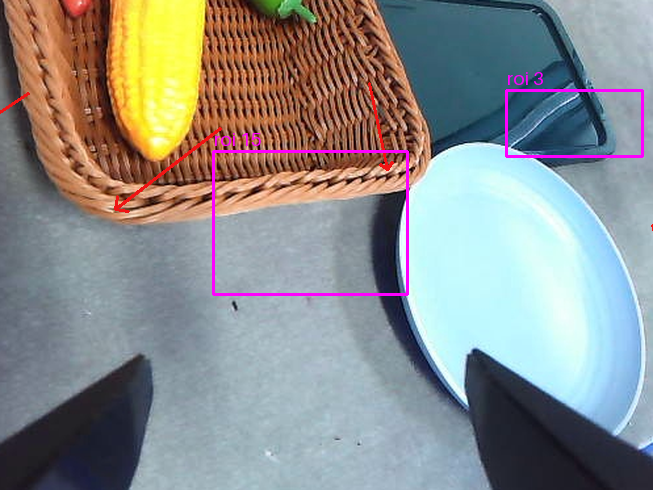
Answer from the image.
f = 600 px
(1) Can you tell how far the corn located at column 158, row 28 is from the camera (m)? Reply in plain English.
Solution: Its depth is about 0.274 m.
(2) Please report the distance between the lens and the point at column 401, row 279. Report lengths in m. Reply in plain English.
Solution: Somewhere near 0.339 m.
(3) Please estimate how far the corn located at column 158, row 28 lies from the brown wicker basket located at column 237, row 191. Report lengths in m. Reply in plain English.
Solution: They're about 0.090 m apart.
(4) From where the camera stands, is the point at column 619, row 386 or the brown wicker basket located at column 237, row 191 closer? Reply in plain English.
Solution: The closer one is the brown wicker basket located at column 237, row 191.
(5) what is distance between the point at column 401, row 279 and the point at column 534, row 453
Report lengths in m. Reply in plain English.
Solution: 0.246 m or so.
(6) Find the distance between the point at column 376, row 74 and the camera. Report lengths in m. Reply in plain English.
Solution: About 0.339 m.
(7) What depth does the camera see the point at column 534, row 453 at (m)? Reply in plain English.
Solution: About 0.093 m.
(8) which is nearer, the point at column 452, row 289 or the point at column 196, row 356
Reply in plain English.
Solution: The point at column 196, row 356, by the look of it.
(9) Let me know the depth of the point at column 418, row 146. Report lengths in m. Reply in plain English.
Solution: I'd say 0.322 m.
